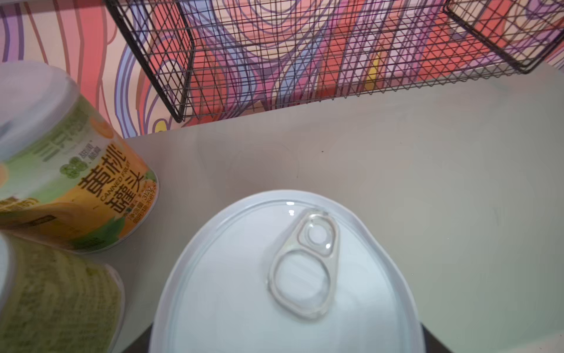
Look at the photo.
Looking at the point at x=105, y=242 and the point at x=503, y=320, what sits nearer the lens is the point at x=503, y=320.
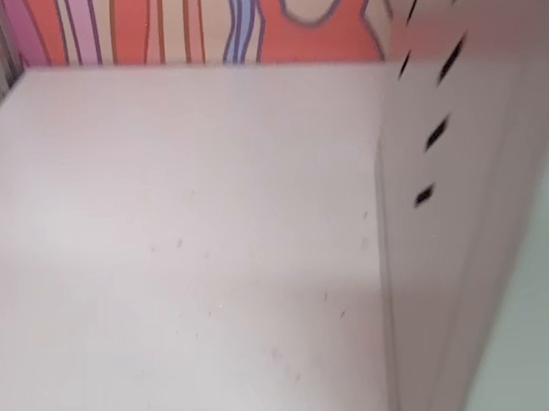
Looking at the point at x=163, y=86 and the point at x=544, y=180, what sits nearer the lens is the point at x=544, y=180.
